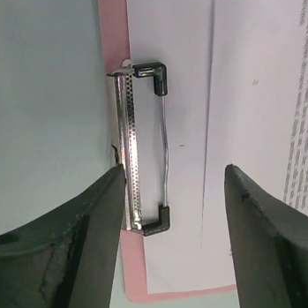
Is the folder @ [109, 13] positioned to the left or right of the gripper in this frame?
left
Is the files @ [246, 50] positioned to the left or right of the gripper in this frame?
right
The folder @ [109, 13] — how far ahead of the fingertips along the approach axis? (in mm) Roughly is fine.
62 mm
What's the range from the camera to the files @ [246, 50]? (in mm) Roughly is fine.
174 mm
